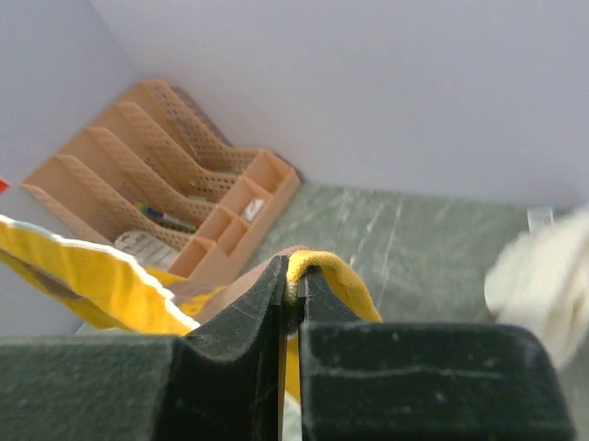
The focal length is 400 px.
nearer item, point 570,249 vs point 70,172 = point 570,249
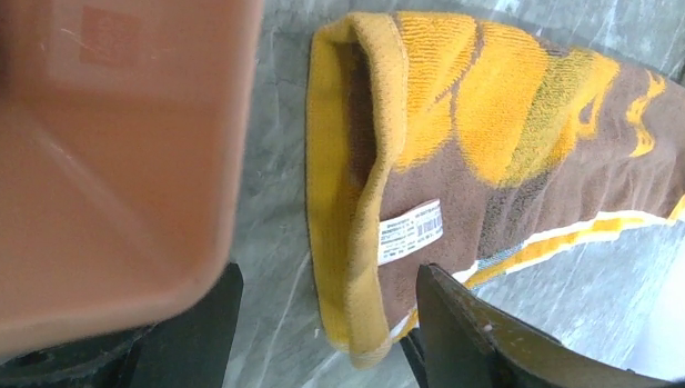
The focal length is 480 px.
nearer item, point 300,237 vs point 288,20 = point 288,20
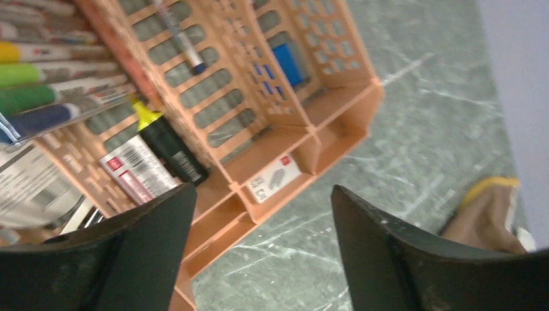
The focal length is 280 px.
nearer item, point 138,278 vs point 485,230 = point 138,278
